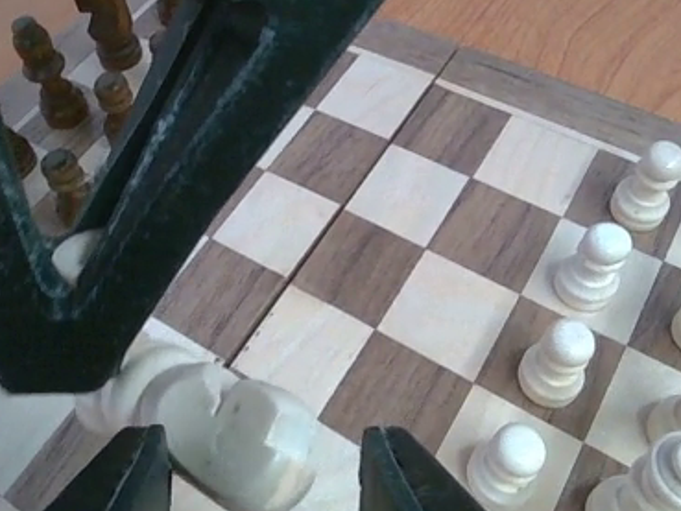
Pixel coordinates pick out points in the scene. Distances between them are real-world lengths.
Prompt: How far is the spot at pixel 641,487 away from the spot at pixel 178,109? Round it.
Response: 0.12 m

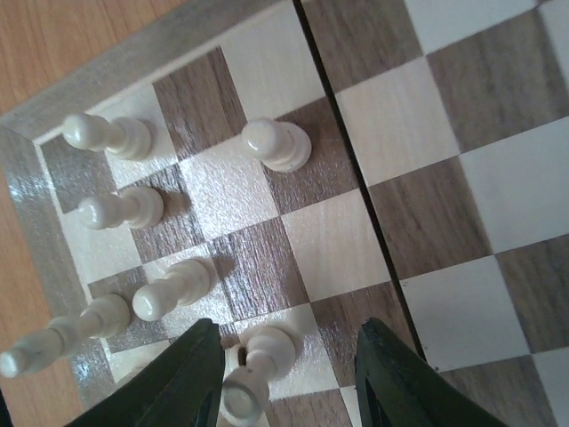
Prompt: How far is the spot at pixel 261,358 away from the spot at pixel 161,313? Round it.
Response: 0.03 m

